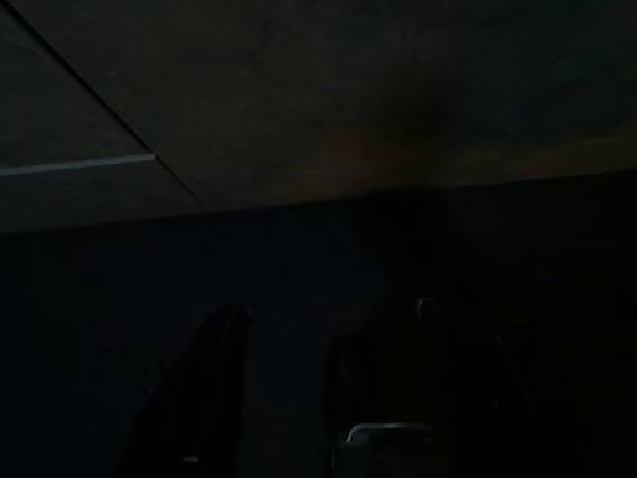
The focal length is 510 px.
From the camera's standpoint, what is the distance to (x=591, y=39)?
0.750ft

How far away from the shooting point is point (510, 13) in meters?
0.20

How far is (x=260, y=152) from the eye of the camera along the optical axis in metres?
0.36

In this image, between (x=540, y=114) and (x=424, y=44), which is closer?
(x=424, y=44)

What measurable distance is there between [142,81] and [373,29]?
10.4cm

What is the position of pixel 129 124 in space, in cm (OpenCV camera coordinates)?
(-10.4, -6.3, 27.2)

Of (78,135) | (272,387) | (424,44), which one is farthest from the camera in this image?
(272,387)

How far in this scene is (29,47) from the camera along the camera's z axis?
0.18 meters

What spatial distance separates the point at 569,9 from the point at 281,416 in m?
0.58

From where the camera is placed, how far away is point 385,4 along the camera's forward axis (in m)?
0.18

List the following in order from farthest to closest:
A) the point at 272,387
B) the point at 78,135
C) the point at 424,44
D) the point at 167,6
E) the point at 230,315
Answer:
the point at 272,387 → the point at 78,135 → the point at 424,44 → the point at 167,6 → the point at 230,315

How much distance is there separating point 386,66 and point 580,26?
0.08 metres

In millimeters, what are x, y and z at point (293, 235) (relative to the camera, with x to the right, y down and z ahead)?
(-33, -5, 669)

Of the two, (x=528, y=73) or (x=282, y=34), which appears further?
(x=528, y=73)

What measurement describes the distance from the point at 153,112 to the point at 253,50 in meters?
0.08

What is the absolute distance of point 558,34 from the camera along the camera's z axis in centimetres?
22.0

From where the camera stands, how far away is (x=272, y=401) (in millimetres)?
662

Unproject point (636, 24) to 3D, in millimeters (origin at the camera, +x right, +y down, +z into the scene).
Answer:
(140, -95, 219)

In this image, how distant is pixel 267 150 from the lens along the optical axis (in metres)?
0.35

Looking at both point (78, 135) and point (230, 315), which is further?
point (78, 135)

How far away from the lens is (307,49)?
208 mm

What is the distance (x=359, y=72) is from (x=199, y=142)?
0.13 m

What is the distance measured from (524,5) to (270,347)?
1.797 feet
